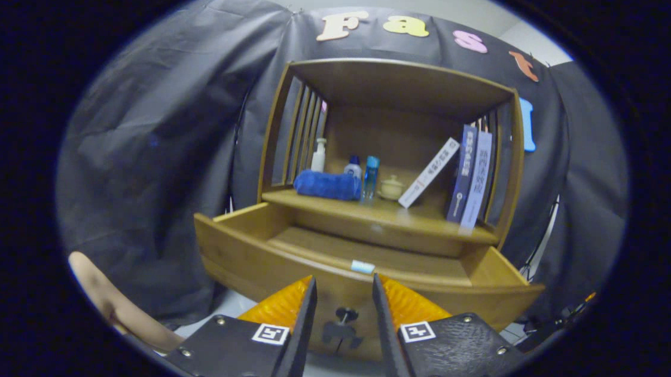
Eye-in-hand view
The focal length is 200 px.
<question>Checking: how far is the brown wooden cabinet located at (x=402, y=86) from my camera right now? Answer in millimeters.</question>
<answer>441</answer>
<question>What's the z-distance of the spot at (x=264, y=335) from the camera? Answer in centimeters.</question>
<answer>5.4</answer>
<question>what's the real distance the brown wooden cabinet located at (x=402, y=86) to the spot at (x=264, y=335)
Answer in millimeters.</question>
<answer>587</answer>
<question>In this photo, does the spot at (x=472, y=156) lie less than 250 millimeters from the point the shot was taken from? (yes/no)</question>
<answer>no</answer>
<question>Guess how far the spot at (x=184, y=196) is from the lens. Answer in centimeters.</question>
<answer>56.7</answer>
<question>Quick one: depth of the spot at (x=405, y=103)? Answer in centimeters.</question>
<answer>55.8</answer>
